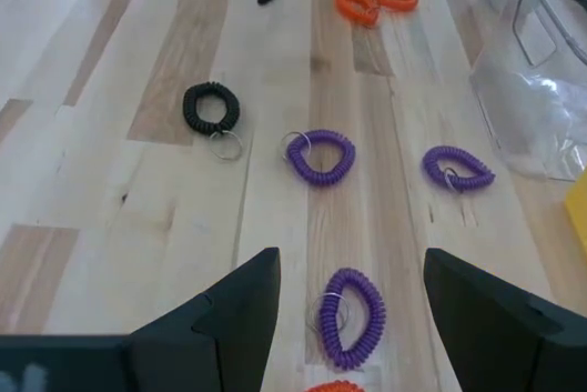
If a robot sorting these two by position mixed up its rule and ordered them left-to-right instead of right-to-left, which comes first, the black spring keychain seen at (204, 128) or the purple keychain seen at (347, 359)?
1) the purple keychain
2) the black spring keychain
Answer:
2
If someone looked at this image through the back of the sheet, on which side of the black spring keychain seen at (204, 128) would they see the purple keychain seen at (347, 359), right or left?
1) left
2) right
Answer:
1
